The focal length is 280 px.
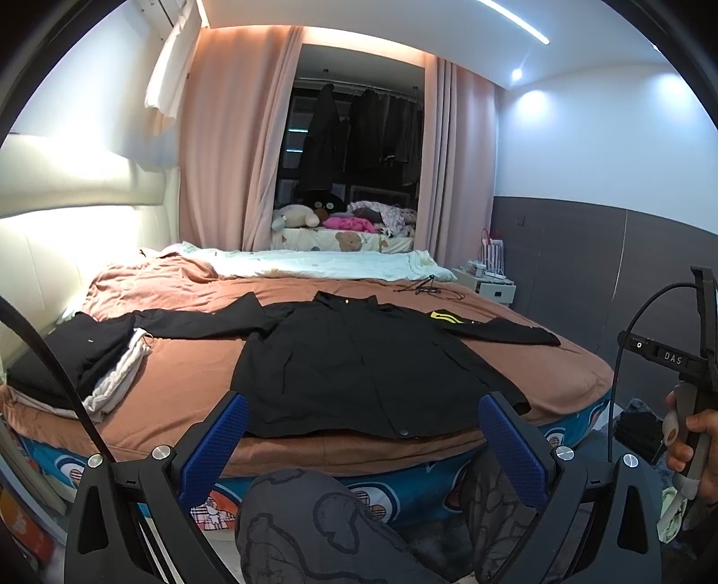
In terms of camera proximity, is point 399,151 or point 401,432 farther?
point 399,151

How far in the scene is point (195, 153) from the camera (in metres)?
1.429

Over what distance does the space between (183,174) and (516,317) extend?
7.123 feet

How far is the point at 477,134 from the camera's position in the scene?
5.756ft

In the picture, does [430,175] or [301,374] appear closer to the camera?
[301,374]

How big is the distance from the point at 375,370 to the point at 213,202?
1.711 m

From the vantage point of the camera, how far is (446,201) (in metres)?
1.887

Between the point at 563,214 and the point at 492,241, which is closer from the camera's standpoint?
the point at 563,214

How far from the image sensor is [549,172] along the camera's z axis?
4.930 ft

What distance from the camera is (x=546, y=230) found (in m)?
1.630

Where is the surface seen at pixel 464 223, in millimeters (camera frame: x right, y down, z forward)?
(828, -672, 1963)

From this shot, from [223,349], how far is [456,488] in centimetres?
59.6

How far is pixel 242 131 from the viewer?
57.64 inches

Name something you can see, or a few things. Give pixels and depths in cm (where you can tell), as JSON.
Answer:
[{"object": "pale quilt", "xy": [323, 263]}, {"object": "brown bed cover", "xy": [188, 373], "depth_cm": 45.0}, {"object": "large black long-sleeved shirt", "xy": [359, 360], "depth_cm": 56.7}]

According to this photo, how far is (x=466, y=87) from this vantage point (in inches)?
62.69

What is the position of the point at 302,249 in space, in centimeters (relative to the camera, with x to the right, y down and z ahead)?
(-40.4, -43.6, 193.9)

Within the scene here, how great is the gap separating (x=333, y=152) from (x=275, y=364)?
2.139 metres

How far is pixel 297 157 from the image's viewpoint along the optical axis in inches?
87.00
